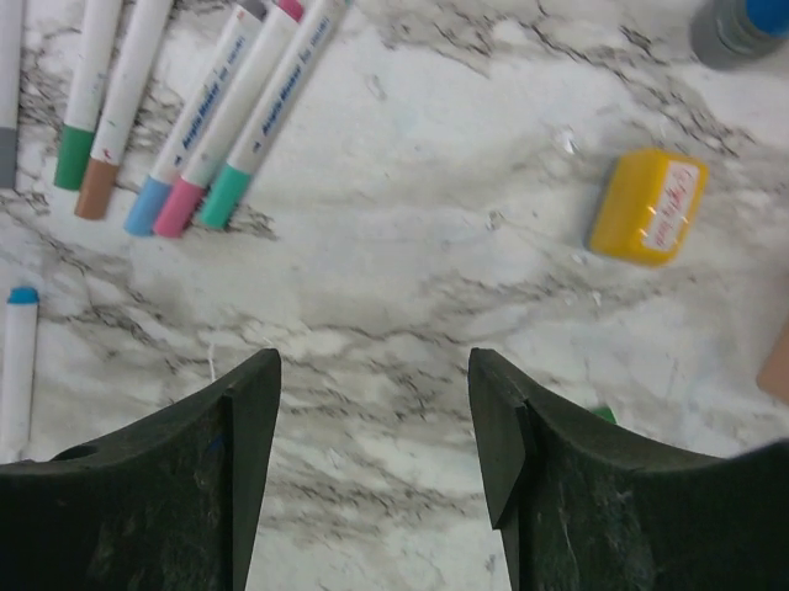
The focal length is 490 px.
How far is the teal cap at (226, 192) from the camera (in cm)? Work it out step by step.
Actual size ≈ 3.1 cm
Edges: (209, 227), (238, 170)
Size in pixels = √((238 - 209)² + (227 - 170)²) = 64 px
Depth = focal length · actual size / size in pixels = 490 · 3.1 / 64 = 23.7 cm
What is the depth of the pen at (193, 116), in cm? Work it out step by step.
Actual size ≈ 1.3 cm
Edges: (181, 110), (207, 123)
Size in pixels = √((207 - 181)² + (123 - 110)²) = 29 px
Depth = focal length · actual size / size in pixels = 490 · 1.3 / 29 = 22.0 cm
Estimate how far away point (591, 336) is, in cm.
22.3
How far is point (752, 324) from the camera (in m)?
0.213
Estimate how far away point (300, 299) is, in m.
0.238
